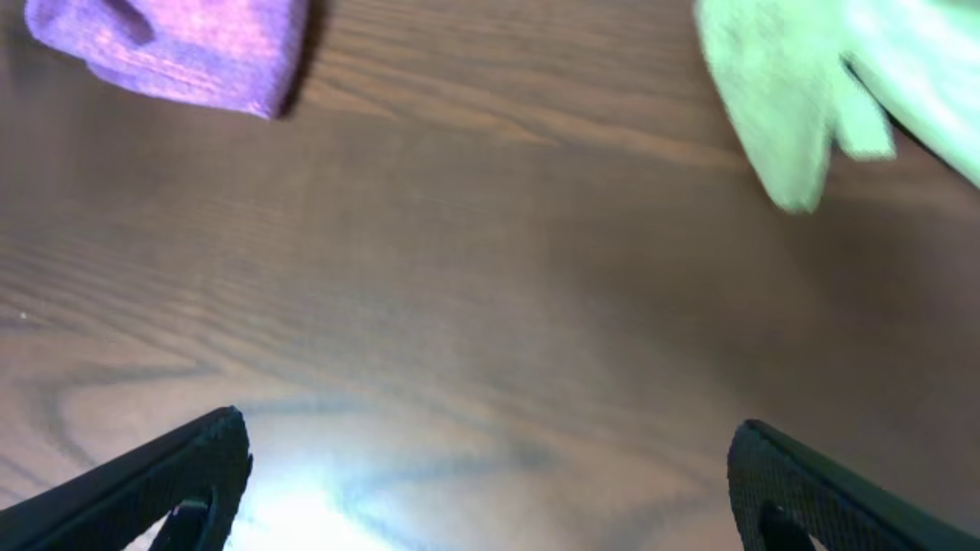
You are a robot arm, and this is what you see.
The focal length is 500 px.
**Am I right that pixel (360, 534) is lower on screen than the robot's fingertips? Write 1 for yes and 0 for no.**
1.

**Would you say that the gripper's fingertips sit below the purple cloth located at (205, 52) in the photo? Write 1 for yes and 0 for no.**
1.

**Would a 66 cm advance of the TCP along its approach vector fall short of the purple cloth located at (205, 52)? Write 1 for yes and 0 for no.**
0

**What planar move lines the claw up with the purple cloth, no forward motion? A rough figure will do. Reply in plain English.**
18 cm to the left and 7 cm up, then it's aligned.

